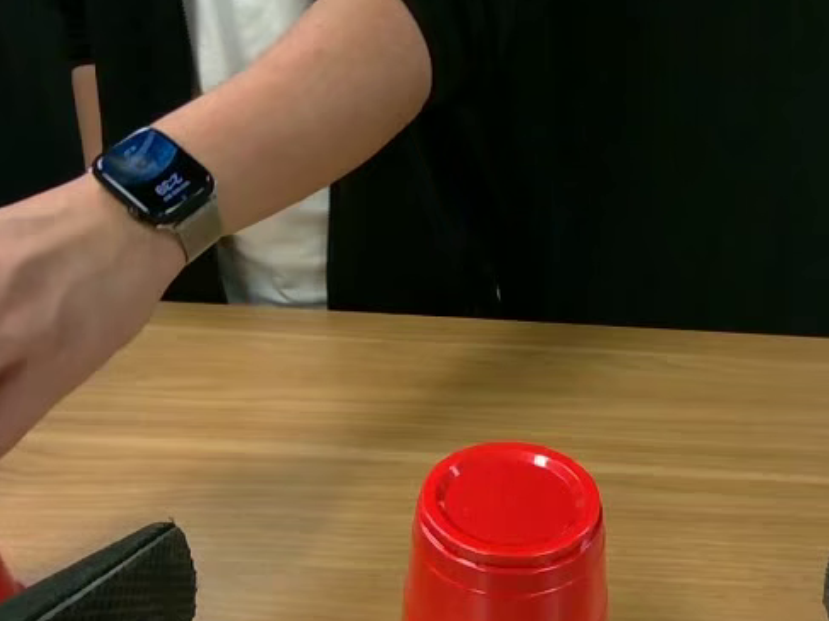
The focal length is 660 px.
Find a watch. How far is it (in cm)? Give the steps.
Location: (164, 188)
Edge pixels: (137, 220), (197, 160)
Apparent size = √((197 − 137)² + (220 − 160)²) = 85 px
True size ≈ 4.0 cm
Depth = focal length × true size ÷ apparent size = 660 × 4.0 ÷ 85 = 31.1 cm
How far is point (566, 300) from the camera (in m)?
0.76
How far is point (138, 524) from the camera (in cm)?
36.7
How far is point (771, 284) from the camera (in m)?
0.77
